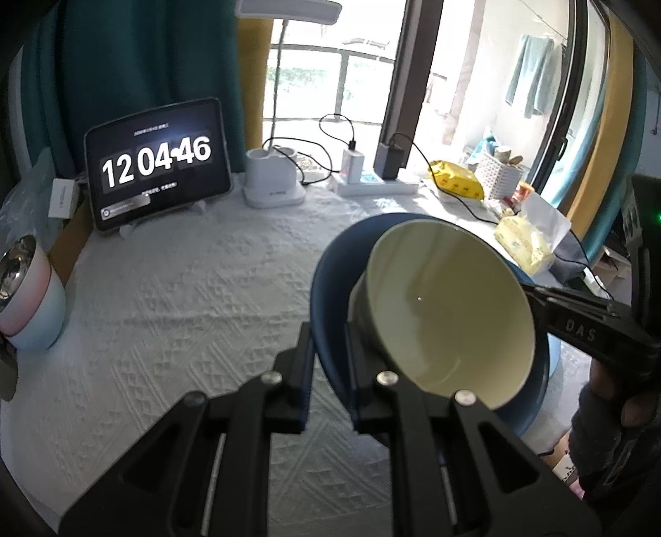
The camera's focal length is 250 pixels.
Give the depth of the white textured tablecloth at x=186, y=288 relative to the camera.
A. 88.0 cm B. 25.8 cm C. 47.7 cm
B
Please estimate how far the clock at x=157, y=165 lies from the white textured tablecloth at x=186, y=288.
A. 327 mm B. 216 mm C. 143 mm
B
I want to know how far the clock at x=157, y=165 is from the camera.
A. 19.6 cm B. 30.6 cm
B
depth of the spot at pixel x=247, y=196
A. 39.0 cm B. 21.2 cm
A
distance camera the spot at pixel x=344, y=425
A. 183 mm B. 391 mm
A
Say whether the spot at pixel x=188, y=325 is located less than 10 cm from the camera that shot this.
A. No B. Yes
A
